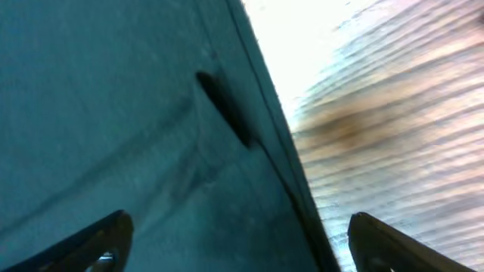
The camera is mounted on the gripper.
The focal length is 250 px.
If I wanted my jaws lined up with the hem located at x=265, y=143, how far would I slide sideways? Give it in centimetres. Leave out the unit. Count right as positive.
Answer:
1.4
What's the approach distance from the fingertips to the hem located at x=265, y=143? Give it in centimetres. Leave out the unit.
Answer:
5.6
